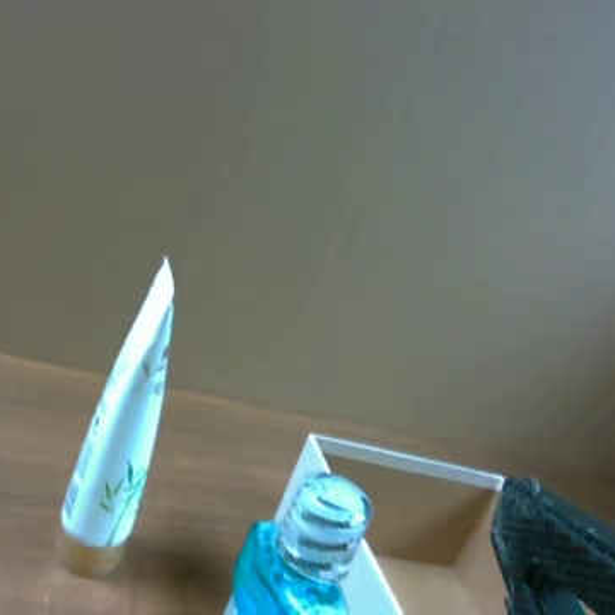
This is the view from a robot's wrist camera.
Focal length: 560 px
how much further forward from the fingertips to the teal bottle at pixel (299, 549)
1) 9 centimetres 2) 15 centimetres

1) 9 centimetres

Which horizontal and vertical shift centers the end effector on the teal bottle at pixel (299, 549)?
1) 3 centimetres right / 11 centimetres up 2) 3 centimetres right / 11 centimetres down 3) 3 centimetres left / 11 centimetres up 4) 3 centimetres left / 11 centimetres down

2) 3 centimetres right / 11 centimetres down

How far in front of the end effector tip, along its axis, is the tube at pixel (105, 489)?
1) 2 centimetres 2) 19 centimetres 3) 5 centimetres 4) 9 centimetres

2) 19 centimetres

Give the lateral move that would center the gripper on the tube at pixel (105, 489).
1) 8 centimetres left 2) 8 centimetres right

1) 8 centimetres left

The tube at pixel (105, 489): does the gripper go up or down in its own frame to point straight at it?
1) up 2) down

2) down

